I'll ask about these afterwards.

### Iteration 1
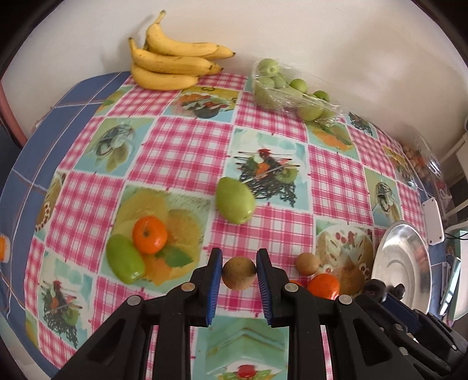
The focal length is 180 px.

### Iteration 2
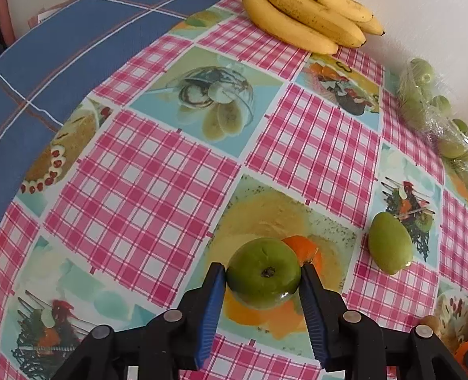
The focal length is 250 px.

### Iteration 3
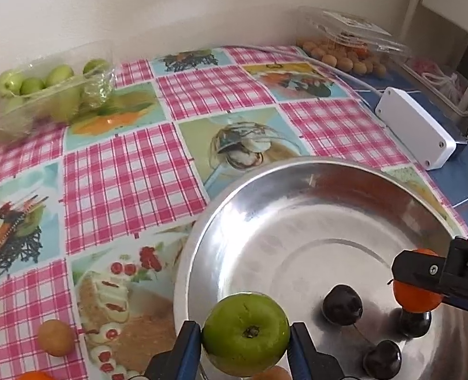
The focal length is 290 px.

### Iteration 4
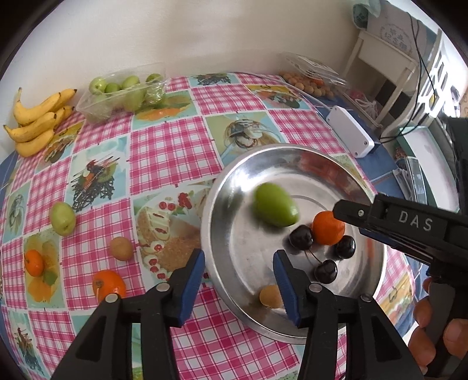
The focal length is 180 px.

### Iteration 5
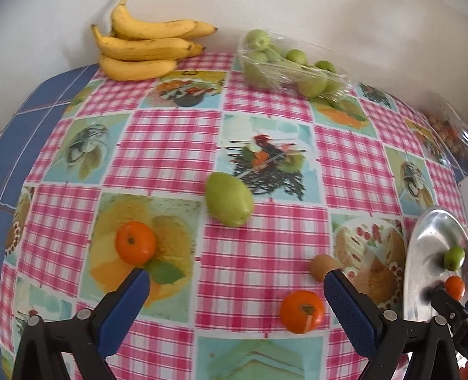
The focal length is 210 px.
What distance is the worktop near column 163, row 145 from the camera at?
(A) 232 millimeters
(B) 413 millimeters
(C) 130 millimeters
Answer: (A)
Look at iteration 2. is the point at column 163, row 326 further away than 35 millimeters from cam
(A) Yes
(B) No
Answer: (A)
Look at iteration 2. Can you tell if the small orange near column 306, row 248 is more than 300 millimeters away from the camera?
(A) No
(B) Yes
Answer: (A)
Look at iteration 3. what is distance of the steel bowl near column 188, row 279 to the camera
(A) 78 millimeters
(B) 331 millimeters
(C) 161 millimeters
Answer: (C)
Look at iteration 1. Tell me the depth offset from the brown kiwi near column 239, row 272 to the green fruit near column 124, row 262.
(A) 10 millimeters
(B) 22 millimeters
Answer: (B)
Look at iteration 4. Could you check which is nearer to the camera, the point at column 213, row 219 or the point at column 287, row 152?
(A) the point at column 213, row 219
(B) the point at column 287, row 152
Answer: (A)
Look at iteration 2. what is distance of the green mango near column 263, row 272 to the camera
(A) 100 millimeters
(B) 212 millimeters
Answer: (A)
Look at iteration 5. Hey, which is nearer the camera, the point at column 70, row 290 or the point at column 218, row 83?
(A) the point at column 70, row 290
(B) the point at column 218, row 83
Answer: (A)
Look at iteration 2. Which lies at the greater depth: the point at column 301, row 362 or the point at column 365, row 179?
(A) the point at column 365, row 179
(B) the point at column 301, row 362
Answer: (A)
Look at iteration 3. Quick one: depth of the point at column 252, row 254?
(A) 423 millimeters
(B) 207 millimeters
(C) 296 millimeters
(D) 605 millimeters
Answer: (B)
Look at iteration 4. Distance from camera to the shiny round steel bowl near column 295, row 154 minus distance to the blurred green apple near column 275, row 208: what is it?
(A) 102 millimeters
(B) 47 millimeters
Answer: (B)
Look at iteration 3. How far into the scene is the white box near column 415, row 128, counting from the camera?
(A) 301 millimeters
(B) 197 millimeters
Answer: (A)
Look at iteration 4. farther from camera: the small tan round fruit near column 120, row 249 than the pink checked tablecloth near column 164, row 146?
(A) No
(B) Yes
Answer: (A)
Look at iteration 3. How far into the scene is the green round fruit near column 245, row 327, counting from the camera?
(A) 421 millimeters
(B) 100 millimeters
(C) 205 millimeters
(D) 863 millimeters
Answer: (B)
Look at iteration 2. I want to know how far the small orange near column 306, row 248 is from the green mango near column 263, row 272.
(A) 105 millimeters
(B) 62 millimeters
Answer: (B)
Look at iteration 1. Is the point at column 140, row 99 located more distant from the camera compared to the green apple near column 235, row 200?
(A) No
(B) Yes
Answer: (B)
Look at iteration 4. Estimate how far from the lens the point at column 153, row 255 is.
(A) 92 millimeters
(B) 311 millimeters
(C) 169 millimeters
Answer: (C)
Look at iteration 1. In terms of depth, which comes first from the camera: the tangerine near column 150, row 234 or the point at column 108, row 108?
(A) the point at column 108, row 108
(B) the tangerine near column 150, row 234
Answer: (B)
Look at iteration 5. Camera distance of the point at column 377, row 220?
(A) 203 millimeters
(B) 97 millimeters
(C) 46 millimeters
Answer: (A)
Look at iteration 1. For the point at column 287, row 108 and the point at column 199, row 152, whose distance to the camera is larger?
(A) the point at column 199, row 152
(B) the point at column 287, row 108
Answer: (B)
